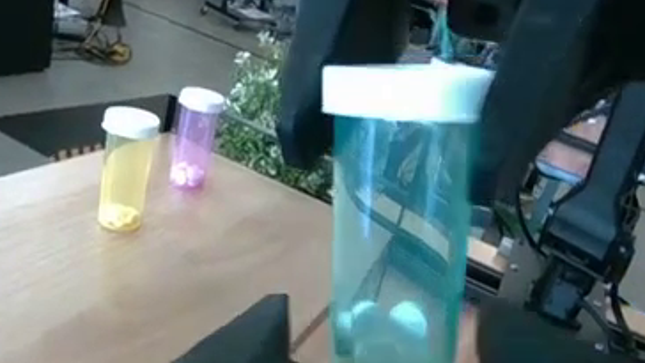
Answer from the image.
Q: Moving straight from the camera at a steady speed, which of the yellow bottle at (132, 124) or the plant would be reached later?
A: the plant
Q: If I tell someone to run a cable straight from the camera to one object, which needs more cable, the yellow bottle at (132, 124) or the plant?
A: the plant
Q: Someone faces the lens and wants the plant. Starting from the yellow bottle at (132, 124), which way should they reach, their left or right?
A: left
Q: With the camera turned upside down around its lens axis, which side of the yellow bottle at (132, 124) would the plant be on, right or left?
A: left
